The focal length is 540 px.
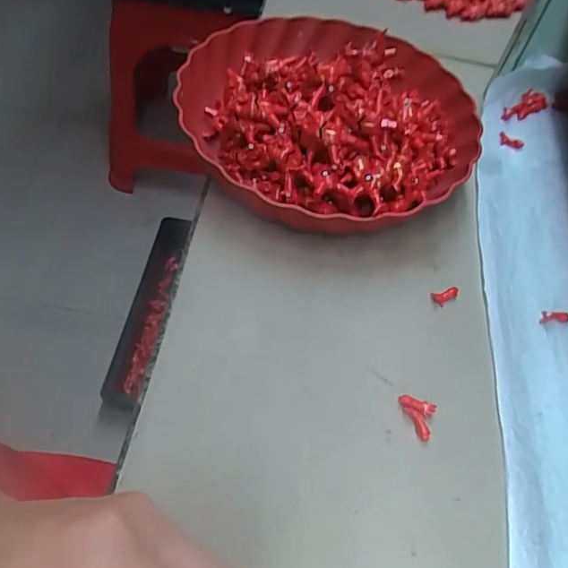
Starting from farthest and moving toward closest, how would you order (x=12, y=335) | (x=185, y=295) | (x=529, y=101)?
(x=12, y=335) → (x=529, y=101) → (x=185, y=295)

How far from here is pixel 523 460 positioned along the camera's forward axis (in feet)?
1.071

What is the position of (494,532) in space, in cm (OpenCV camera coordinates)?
(12.0, 14.1, 30.5)

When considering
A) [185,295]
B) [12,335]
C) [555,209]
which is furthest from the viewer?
[12,335]

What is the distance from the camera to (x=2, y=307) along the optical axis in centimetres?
116.3

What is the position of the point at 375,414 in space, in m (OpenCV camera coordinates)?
(0.058, 0.082, 0.339)

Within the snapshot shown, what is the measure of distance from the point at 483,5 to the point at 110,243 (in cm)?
101.7

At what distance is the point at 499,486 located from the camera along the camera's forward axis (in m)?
0.320

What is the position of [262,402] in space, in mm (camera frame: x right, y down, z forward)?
(-14, 74, 335)

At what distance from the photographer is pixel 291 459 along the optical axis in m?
0.315

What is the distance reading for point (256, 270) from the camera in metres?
0.391

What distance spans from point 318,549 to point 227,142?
0.987 ft

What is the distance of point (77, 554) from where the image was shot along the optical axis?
6.79 inches

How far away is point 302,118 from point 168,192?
1.046 metres

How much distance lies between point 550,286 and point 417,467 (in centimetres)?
17.2

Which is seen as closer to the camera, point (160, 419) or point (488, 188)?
point (160, 419)

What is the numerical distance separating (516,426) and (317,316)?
5.69 inches

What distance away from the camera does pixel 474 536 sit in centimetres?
30.4

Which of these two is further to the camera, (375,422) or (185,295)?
(185,295)

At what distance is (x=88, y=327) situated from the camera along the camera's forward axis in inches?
45.58

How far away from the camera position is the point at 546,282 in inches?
15.58

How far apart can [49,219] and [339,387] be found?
1267mm
